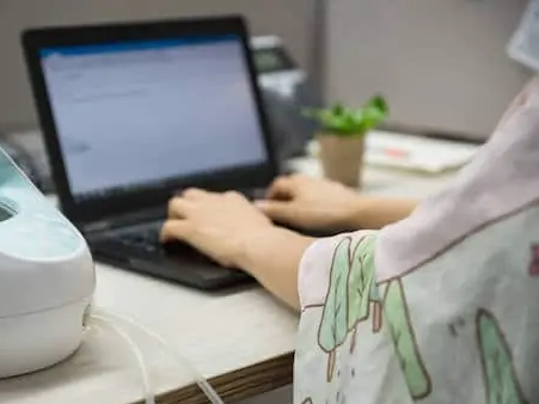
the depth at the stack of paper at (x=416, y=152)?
8 ft
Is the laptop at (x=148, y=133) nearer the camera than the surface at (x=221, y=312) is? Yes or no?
no
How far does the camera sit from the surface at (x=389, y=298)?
5 ft
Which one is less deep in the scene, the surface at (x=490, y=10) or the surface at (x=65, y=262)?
the surface at (x=65, y=262)
